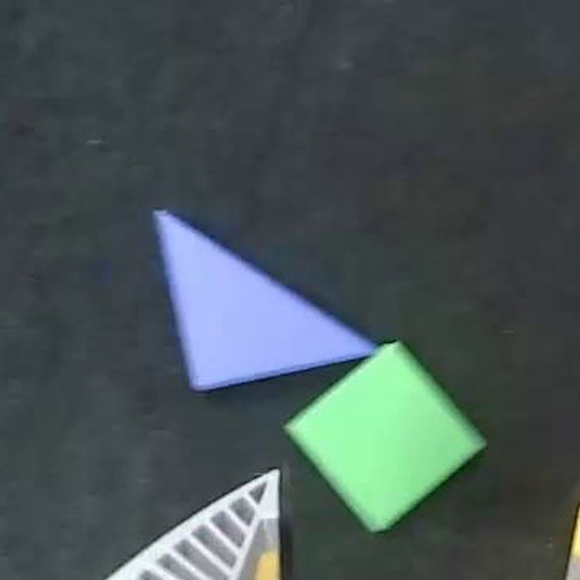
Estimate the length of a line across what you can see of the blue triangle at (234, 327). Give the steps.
True span ≈ 3.5 cm
Edges: (196, 387), (267, 275)
Span in the image = sqrt((267 - 196)^2 + (387 - 275)^2) = 133 px
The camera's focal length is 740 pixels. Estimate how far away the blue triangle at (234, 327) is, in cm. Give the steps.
Depth = focal length * true span / span in the image = 740 * 3.5 / 133 = 19.5 cm
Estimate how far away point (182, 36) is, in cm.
19.6
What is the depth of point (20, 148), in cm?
19.2
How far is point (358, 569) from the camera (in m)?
0.19
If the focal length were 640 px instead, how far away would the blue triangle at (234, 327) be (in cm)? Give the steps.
Depth = focal length * true span / span in the image = 640 * 3.5 / 133 = 16.8 cm
